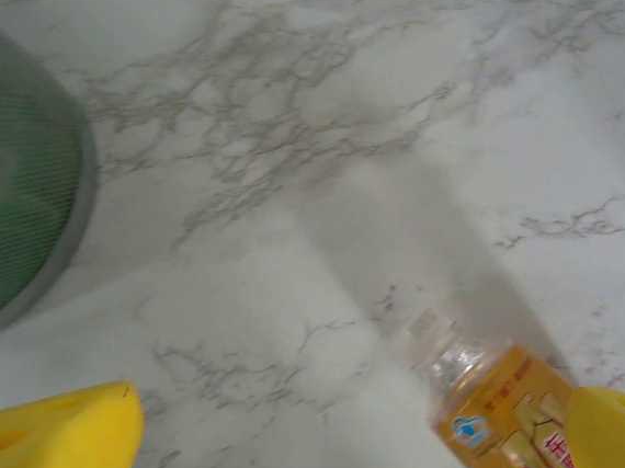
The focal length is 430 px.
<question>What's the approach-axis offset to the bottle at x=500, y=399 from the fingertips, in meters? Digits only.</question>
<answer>0.063</answer>
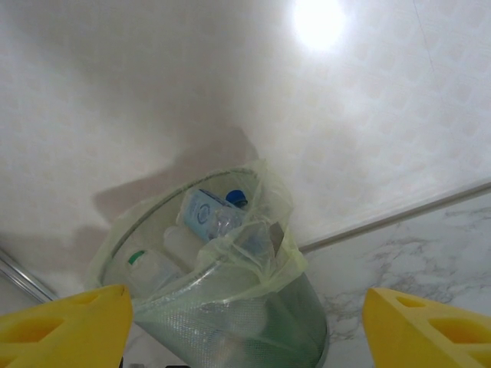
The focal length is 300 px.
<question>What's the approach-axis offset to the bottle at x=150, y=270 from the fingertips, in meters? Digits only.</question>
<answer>0.232</answer>
